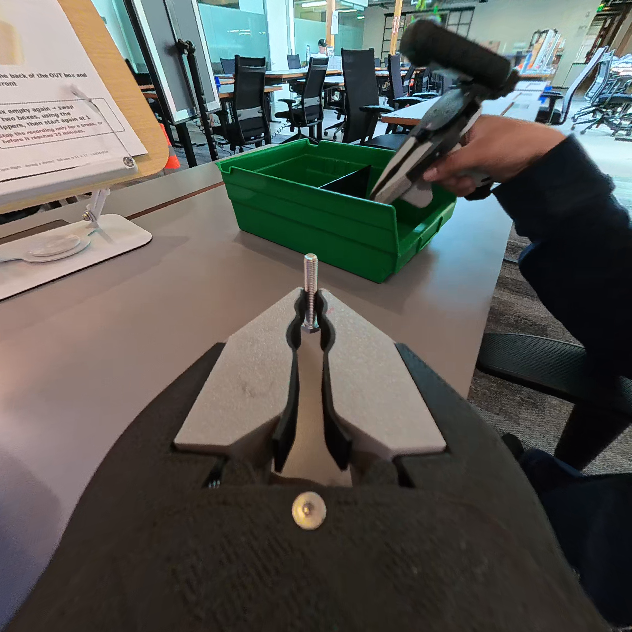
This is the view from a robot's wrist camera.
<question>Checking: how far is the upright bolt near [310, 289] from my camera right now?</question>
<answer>roughly 0.133 m</answer>
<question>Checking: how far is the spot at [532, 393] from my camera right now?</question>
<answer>roughly 1.106 m</answer>
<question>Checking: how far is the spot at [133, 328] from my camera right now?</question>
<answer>roughly 0.294 m</answer>
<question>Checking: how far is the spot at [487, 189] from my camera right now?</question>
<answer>roughly 0.359 m</answer>
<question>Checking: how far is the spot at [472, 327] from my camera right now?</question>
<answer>roughly 0.297 m</answer>
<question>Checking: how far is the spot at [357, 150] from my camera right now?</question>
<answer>roughly 0.471 m</answer>
